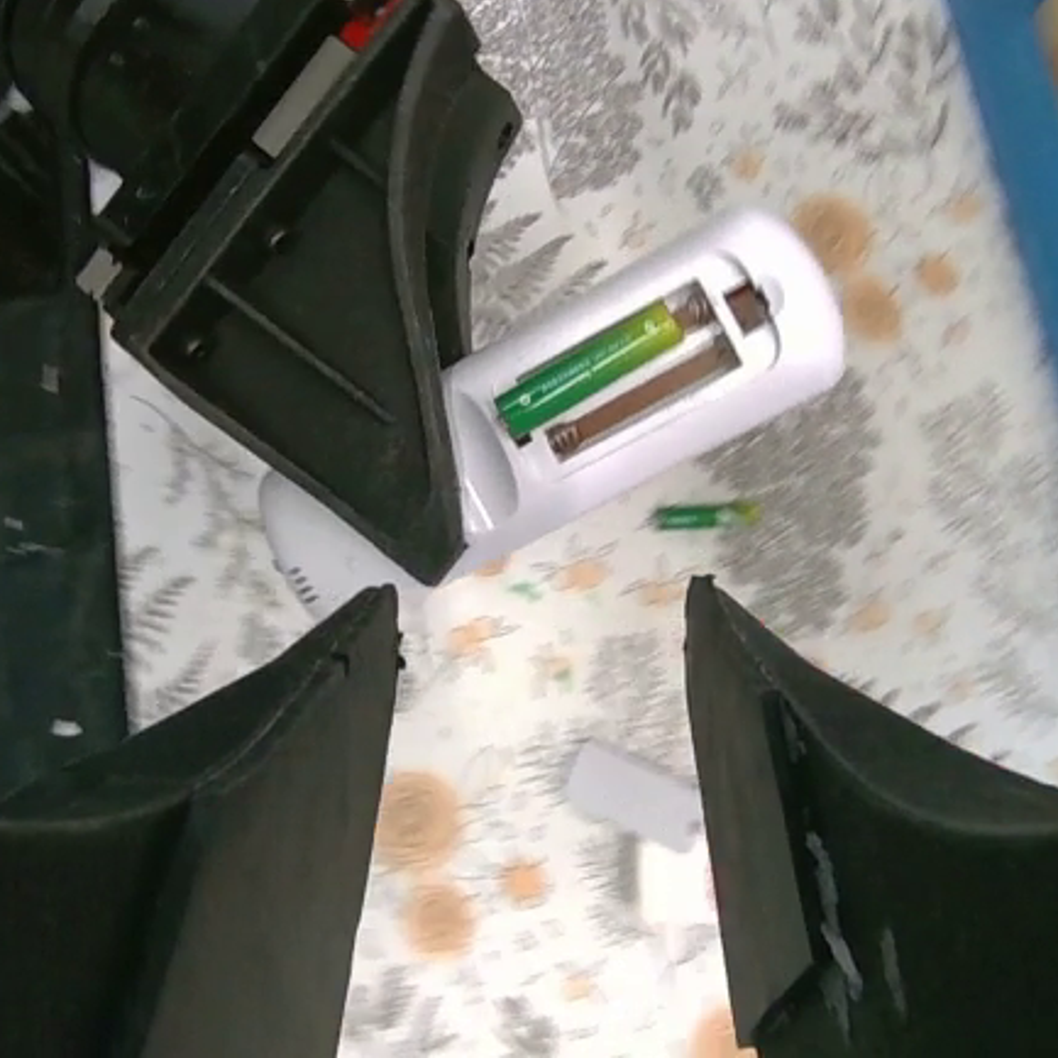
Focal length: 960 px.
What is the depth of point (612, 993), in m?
0.40
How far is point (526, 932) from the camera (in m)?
0.40
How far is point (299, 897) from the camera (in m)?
0.09
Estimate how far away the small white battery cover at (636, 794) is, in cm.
39.5
